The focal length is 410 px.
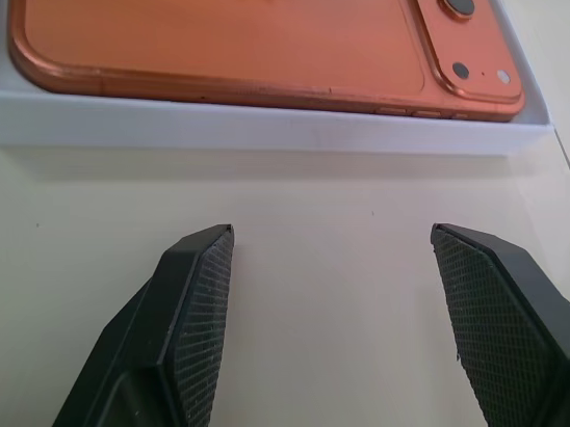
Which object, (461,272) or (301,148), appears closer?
(461,272)

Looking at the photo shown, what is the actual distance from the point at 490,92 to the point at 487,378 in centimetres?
11.4

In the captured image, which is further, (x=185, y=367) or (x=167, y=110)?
(x=167, y=110)

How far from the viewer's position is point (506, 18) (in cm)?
17.6

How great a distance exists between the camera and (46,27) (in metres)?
0.095

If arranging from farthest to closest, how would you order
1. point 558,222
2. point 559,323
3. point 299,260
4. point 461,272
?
point 558,222
point 299,260
point 461,272
point 559,323

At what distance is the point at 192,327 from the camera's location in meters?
0.067

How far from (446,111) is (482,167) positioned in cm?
4.1

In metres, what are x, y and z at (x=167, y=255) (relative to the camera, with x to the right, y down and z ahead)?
(-0.021, 0.008, 0.076)

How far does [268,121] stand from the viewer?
0.372 feet

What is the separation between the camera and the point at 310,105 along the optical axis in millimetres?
120

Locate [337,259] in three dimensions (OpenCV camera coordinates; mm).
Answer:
(16, 13, 121)

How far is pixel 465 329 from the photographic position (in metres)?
0.082

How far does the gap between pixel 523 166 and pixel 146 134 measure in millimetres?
160

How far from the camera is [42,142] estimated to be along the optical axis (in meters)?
0.105

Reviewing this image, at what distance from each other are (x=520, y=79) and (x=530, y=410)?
15.7 centimetres

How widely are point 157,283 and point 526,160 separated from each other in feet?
0.579

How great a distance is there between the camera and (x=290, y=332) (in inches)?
4.20

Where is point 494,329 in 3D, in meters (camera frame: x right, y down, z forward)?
(0.036, 0.020, 0.070)

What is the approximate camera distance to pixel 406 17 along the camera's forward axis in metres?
0.153

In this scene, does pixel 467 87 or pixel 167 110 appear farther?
pixel 467 87

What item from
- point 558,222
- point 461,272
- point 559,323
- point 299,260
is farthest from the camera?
point 558,222
